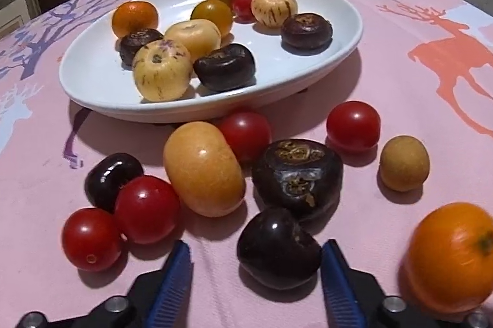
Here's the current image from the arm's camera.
Input: Measuring how far the small dark fruit seen at (278,250) is from the yellow fruit seen at (203,169), with the tape's end hooked on the small dark fruit seen at (278,250), which way does the tape run across the photo: left or right?
Output: left
Input: If a robot told to pick up whichever of the orange seen at (455,257) or the small dark fruit seen at (278,250) is on the left grabbed the wrong one, which did it grab?
Output: the orange
Input: In the camera image, the orange seen at (455,257) is absent from which side of the large dark fruit seen at (298,177): left or right?
Output: left
Input: If the arm picks up the yellow fruit seen at (203,169) and sets it down on the large dark fruit seen at (298,177), is its sideways motion in the image rightward?
Output: yes
